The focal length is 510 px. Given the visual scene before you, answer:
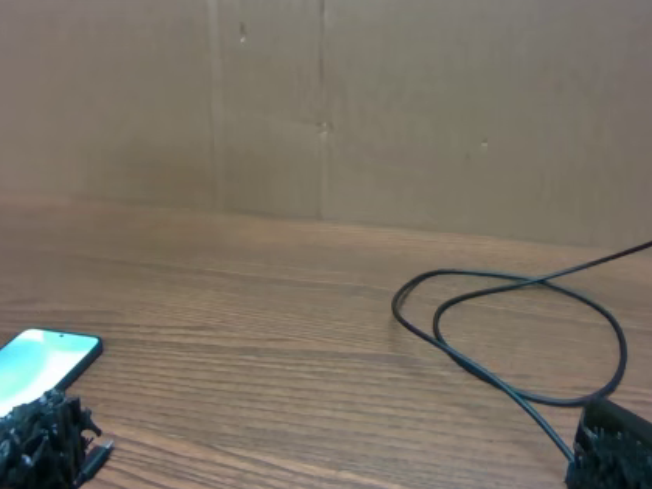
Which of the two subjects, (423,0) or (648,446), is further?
(423,0)

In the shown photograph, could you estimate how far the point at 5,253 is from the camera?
574mm

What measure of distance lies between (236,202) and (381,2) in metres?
0.309

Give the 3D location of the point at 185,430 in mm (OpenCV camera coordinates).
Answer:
(-93, 124, 337)

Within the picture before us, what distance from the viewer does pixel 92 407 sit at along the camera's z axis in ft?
1.170

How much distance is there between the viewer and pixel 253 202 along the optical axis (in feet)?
2.225

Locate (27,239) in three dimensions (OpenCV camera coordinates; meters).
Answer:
(-0.359, -0.006, 0.608)

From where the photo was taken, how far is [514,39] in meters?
0.525

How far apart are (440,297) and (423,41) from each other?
28.2cm

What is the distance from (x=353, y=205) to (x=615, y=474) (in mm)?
568

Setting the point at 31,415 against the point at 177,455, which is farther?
the point at 177,455

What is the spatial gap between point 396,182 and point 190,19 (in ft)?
1.044

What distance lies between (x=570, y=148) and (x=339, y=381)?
1.239 ft

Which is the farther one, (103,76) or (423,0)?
(103,76)

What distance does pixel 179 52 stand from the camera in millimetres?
624

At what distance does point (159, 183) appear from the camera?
0.704 m

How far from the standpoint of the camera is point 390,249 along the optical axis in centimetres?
58.4

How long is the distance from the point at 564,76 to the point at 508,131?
3.08 inches

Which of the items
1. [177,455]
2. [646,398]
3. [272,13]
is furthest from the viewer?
[272,13]

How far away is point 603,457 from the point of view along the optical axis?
87 millimetres

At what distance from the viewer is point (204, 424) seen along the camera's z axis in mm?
343

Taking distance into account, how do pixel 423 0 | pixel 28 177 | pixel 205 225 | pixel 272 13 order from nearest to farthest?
pixel 423 0 < pixel 272 13 < pixel 205 225 < pixel 28 177

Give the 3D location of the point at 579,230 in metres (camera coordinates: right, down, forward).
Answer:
(0.298, -0.016, 0.584)
